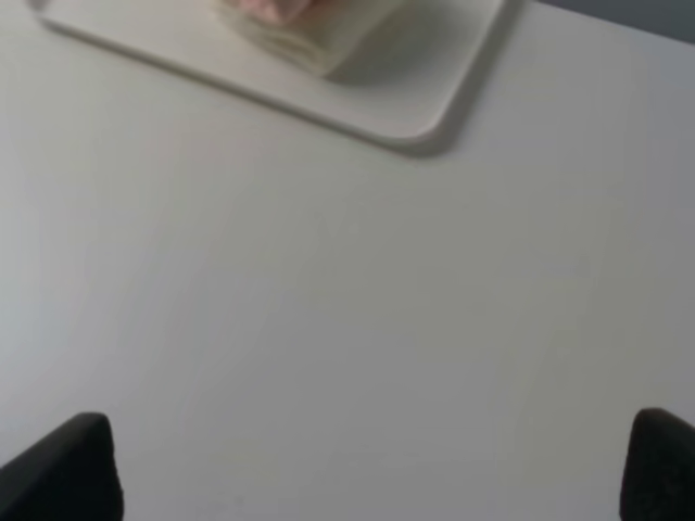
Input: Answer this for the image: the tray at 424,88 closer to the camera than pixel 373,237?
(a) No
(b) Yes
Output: a
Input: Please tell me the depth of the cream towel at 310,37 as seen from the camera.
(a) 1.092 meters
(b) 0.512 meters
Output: b
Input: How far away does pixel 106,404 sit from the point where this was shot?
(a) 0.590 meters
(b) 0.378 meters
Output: b
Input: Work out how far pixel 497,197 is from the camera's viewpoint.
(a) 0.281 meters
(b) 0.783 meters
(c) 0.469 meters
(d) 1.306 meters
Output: c
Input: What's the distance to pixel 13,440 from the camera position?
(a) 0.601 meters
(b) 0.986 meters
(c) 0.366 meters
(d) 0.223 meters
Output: c
